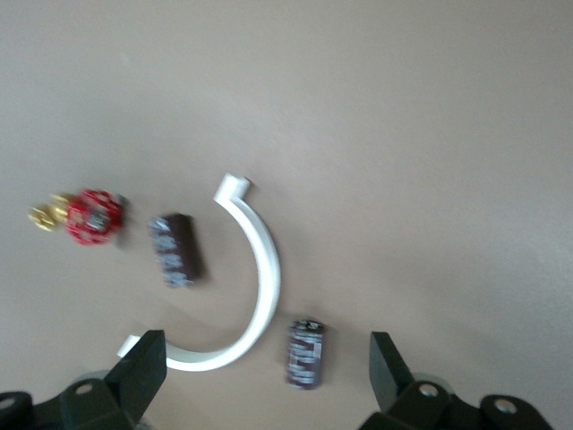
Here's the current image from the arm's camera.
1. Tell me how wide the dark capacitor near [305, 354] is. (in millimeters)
27mm
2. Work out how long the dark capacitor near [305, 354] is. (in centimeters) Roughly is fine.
5cm
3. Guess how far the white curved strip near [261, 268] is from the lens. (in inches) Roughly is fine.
11in
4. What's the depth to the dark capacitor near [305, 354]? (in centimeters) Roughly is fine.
27cm
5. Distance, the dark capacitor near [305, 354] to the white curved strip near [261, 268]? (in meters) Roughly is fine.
0.07m
